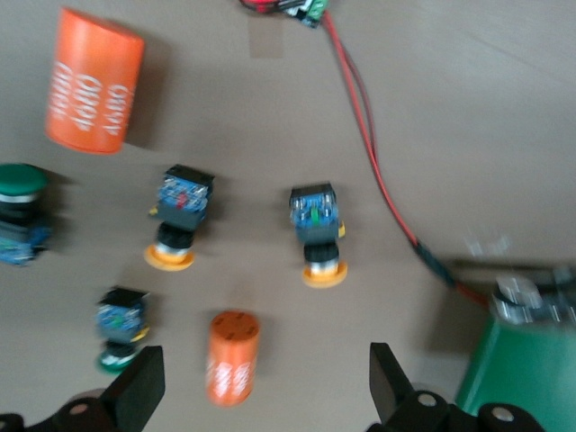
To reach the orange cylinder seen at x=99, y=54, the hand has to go left.
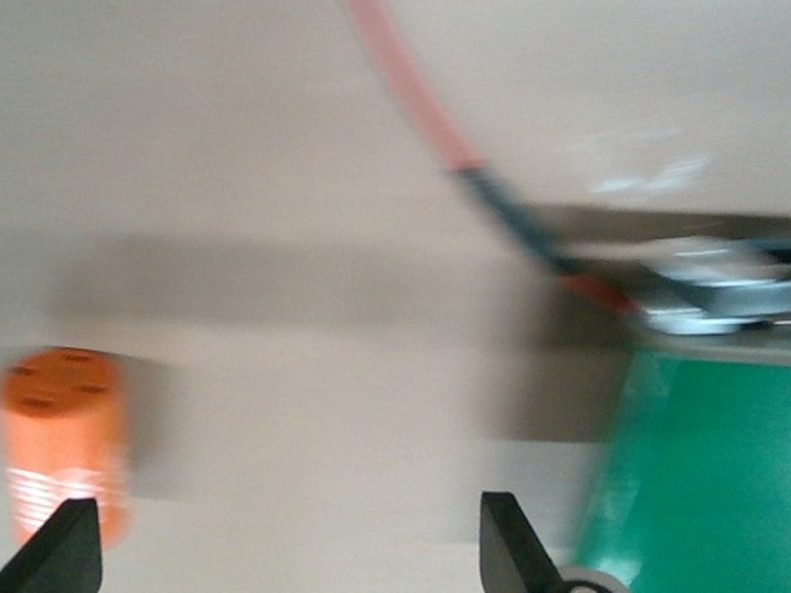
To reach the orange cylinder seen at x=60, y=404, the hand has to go left.
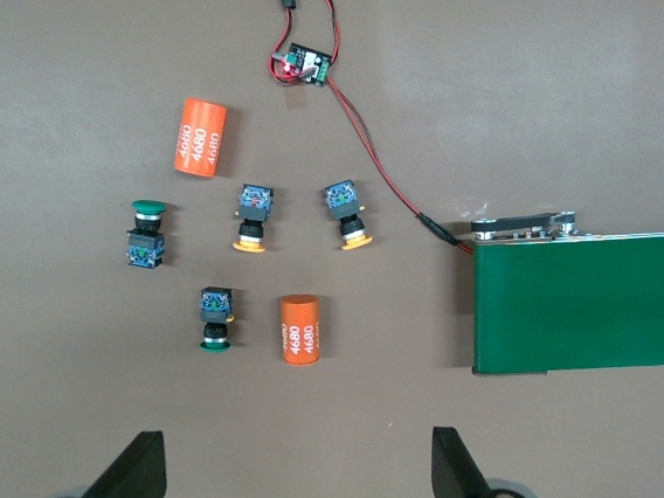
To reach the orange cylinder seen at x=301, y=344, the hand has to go left.
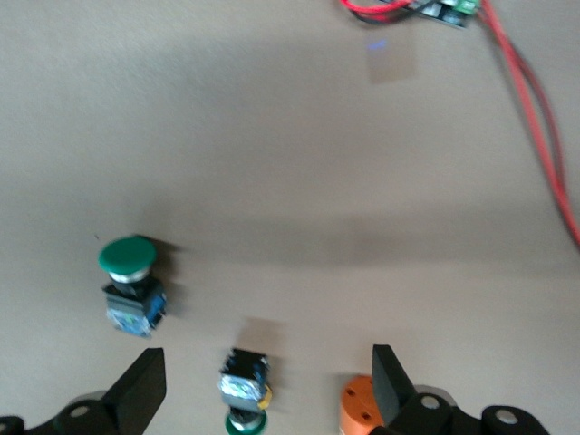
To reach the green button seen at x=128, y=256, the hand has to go left.
